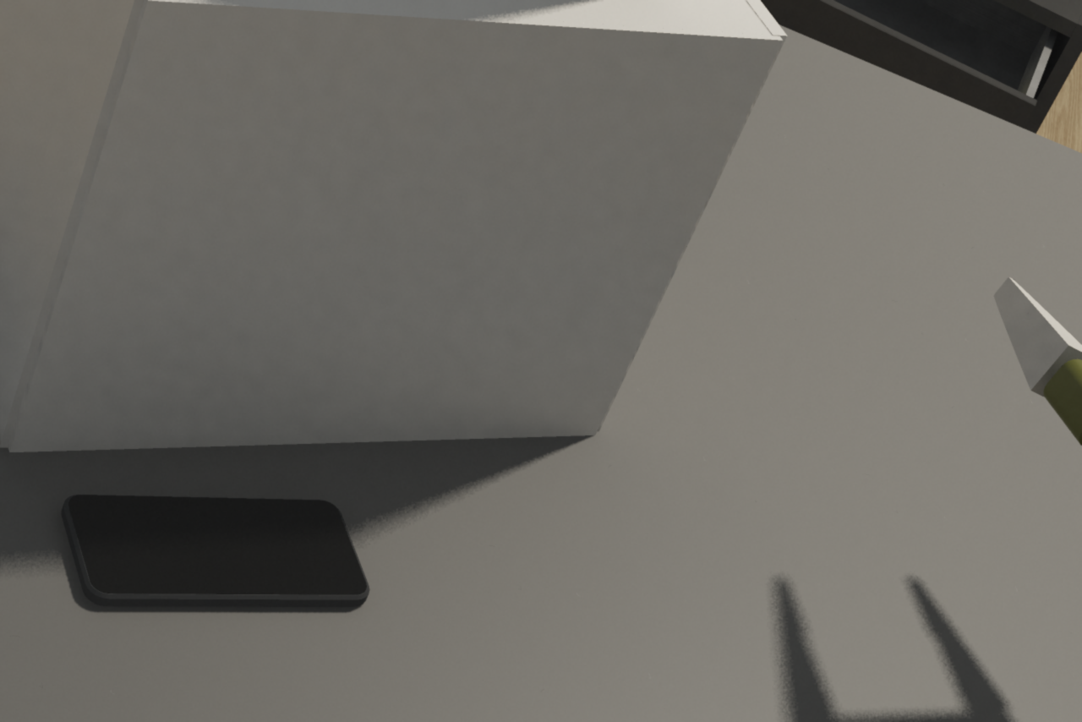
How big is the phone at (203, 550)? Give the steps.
True span ≈ 14.5 cm
Edge pixels: (71, 550), (355, 552)
Apparent span = sqrt((355 - 71)^2 + (552 - 550)^2) = 284 px
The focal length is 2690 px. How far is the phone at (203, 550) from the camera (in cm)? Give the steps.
Distance = focal length * true span / apparent span = 2690 * 14.5 / 284 = 137.3 cm
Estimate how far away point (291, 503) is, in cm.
134.9
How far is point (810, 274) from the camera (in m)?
1.701
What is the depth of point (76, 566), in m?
1.270
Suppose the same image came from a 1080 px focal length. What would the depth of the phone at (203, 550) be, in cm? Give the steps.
Distance = focal length * true span / apparent span = 1080 * 14.5 / 284 = 55.1 cm
